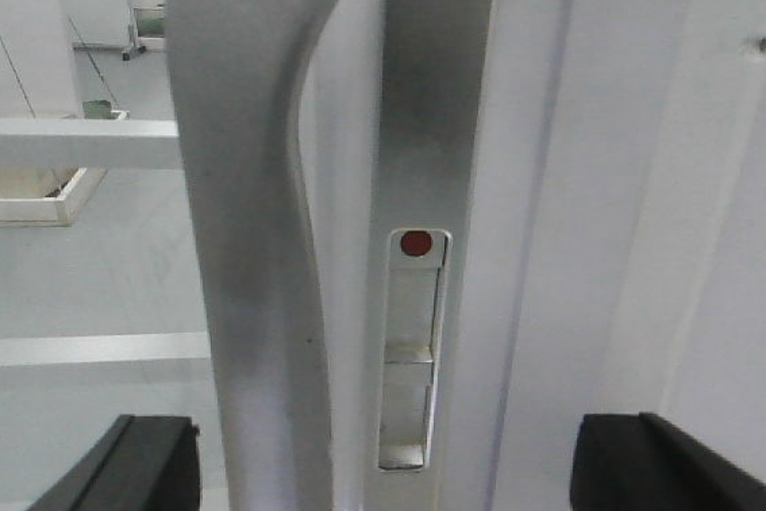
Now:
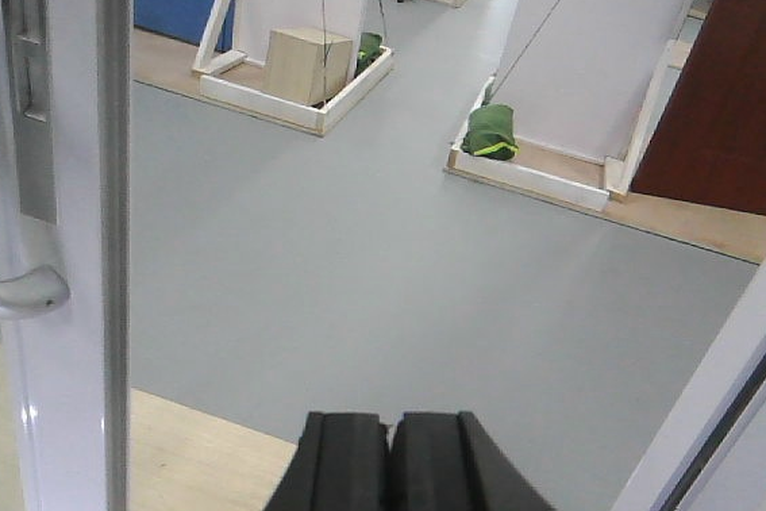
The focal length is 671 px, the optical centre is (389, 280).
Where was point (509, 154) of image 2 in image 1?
hidden
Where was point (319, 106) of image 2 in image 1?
[55, 194]
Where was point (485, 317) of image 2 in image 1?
hidden
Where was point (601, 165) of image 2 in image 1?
hidden
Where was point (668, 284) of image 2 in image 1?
hidden
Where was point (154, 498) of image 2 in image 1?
out of view
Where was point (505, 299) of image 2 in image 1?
hidden
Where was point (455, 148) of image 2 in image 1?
hidden
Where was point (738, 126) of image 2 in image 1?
hidden
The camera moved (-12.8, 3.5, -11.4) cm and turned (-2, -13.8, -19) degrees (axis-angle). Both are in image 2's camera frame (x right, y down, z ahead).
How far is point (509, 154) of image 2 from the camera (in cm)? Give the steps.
In image 1: hidden, so can't triangulate
Depth by eye ≈ 250.6 cm
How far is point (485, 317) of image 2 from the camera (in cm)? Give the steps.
In image 1: hidden, so can't triangulate
Depth by eye ≈ 181.3 cm
